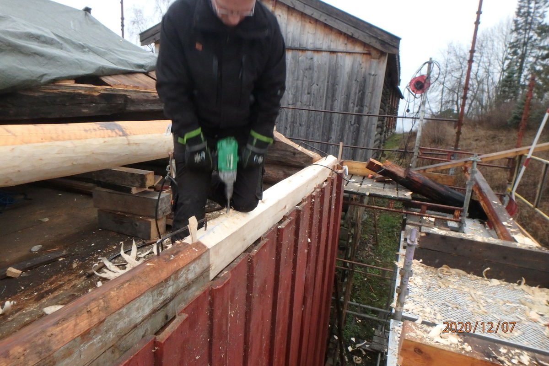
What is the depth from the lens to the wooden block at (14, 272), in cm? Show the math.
Edge pixels: (6, 270), (19, 275)
Real size across the line of sight ≈ 8.7 cm
Apparent size = √((19 - 6)² + (275 - 270)²) = 14 px
Focal length ≈ 320 px
Depth = focal length · real size / apparent size = 320 · 8.7 / 14 = 198.9 cm
